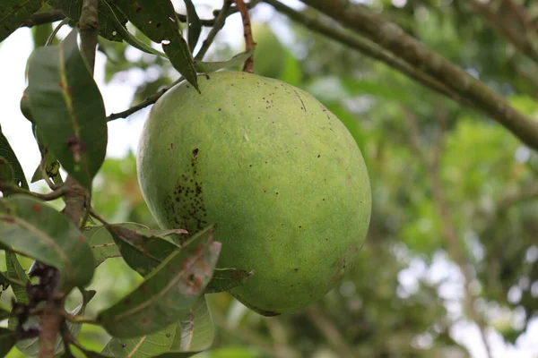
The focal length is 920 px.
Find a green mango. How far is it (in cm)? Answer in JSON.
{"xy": [259, 183], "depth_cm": 42.7}
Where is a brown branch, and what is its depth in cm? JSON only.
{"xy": [143, 103], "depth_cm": 45.9}
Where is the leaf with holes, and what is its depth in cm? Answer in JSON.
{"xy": [67, 108], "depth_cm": 36.0}
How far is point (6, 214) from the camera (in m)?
0.35
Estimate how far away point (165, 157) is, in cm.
44.3
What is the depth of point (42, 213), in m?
0.35
